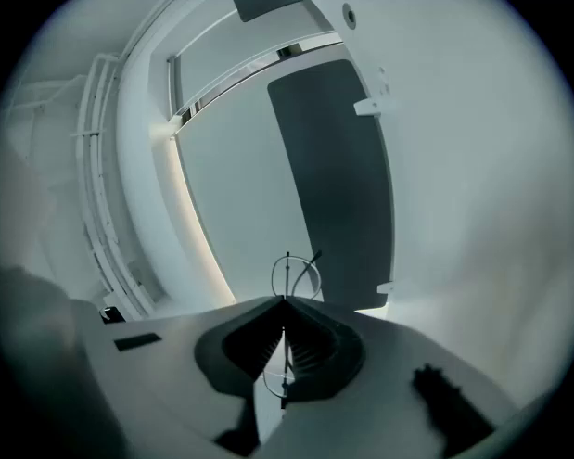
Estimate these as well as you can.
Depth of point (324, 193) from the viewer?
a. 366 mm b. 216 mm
a
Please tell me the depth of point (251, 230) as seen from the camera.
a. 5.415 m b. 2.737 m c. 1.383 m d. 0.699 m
d
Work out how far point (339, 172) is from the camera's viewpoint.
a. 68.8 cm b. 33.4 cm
b
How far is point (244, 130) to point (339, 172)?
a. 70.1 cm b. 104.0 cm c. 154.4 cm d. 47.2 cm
d
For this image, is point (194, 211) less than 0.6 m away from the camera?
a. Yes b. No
b
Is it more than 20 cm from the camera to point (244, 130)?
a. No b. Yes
b
